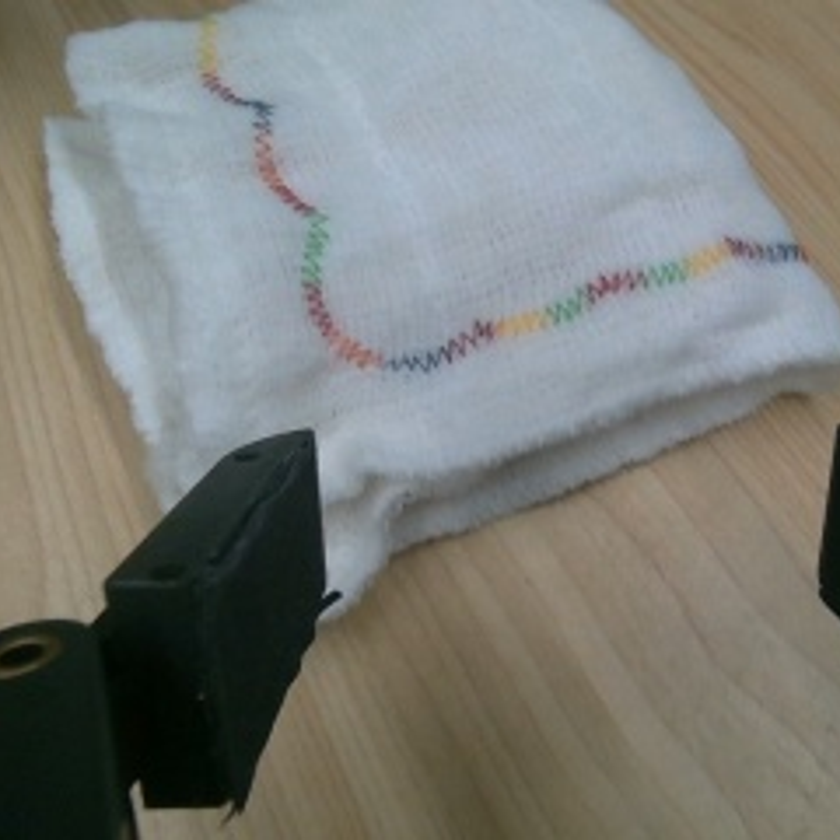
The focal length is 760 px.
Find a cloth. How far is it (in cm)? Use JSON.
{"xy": [425, 243], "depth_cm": 15.0}
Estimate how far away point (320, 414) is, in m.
0.141
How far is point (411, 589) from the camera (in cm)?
14.5
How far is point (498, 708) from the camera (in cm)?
13.7
